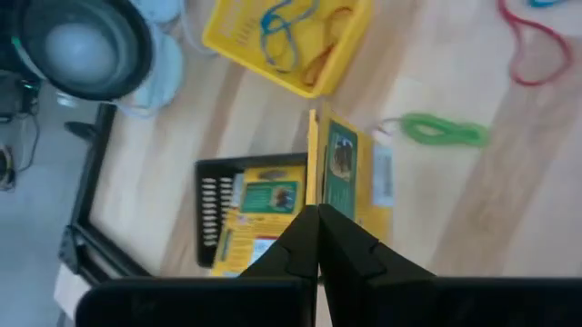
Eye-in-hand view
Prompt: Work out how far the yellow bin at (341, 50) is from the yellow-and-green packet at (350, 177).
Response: about 0.136 metres

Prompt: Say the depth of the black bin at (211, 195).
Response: about 0.323 metres

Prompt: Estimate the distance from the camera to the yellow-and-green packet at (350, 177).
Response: about 0.147 metres

